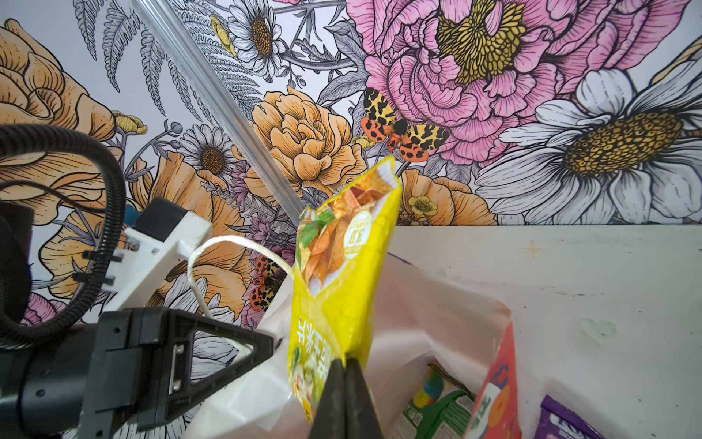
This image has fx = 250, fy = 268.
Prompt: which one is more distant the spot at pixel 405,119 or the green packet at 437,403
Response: the spot at pixel 405,119

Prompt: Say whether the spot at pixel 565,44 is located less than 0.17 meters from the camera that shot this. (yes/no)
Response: no

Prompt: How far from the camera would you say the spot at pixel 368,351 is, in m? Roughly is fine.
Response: about 0.09 meters

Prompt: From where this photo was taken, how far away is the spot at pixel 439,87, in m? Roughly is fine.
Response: about 0.36 meters

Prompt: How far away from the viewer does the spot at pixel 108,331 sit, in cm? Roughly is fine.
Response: about 14 centimeters

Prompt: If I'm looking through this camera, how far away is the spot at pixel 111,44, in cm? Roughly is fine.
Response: about 40 centimeters

